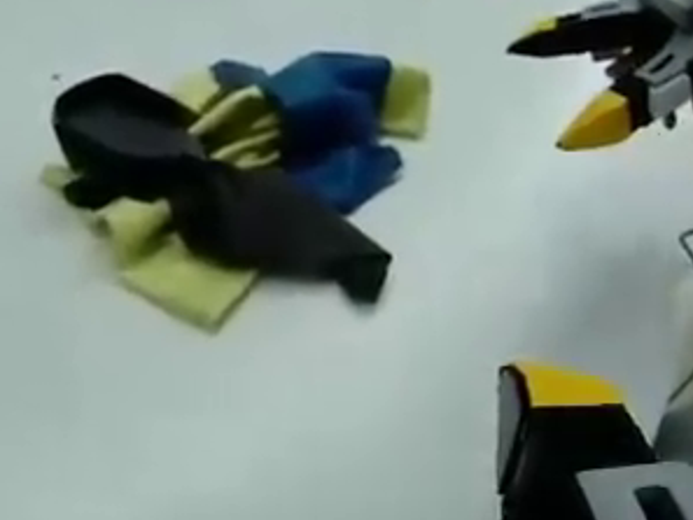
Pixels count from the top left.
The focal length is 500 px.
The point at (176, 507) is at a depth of 0.195 meters.
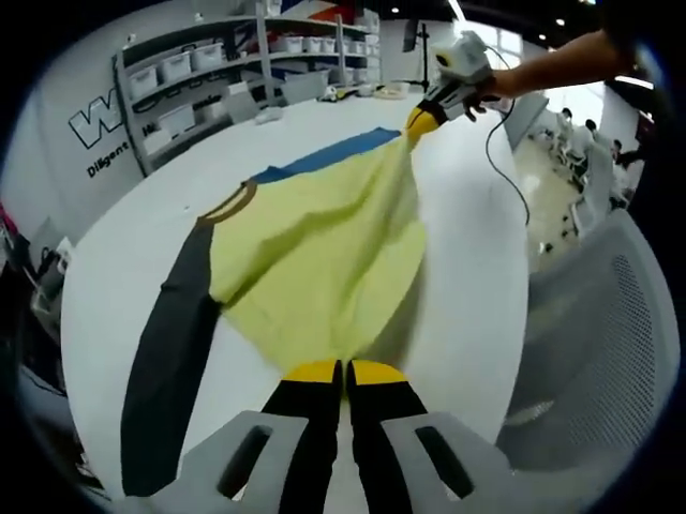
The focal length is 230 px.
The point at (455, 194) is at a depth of 0.350 meters.
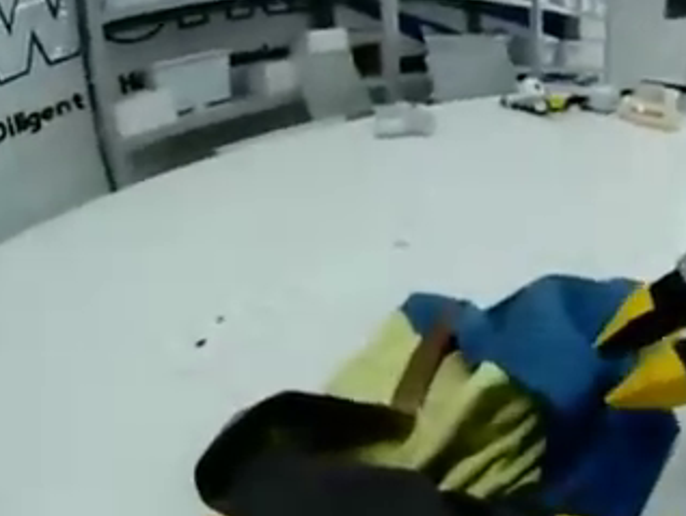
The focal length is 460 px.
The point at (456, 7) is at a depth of 3.317 meters.
